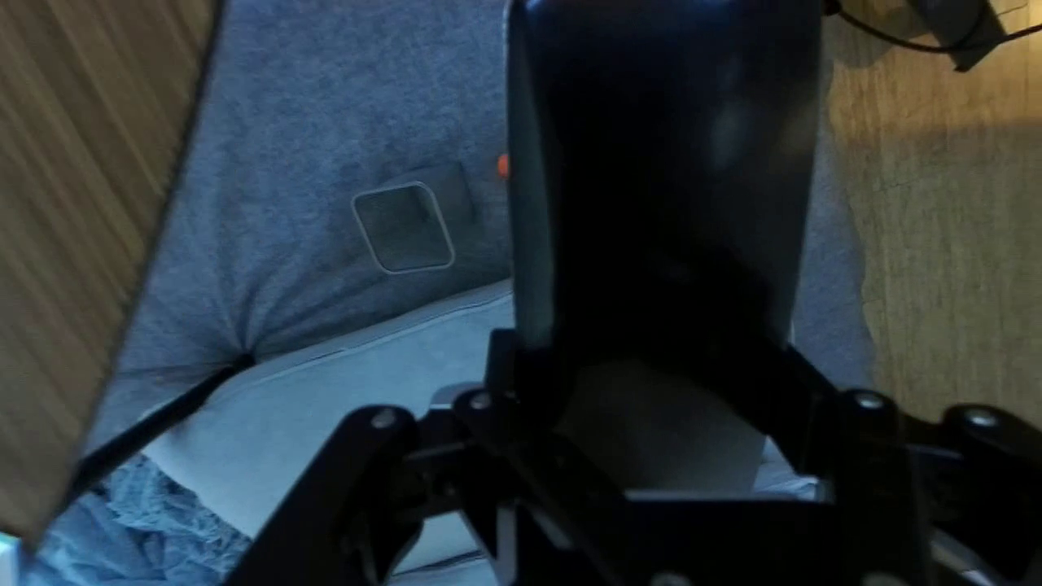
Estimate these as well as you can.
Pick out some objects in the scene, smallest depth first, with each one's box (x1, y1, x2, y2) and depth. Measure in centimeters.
black plastic part: [507, 0, 821, 365], 11.2 cm
wooden board: [0, 0, 212, 543], 17.3 cm
gray cushion: [146, 281, 764, 571], 72.5 cm
light gray pillow: [144, 281, 514, 571], 72.6 cm
wooden board: [826, 18, 1042, 426], 115.9 cm

